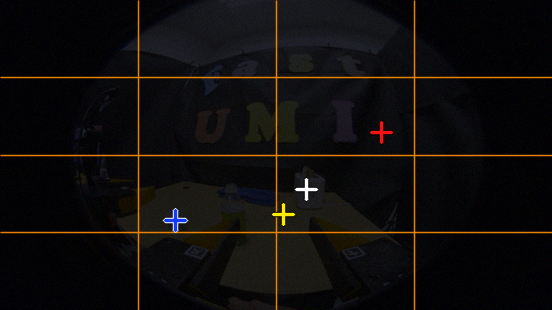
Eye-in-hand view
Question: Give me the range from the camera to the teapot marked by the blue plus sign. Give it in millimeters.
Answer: 287 mm

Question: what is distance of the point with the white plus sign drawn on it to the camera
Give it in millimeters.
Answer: 576 mm

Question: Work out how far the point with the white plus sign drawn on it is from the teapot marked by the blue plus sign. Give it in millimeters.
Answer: 528 mm

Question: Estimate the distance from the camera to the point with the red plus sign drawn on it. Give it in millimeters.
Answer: 653 mm

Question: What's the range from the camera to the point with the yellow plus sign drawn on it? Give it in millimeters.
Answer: 542 mm

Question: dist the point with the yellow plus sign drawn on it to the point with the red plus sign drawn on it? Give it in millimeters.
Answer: 772 mm

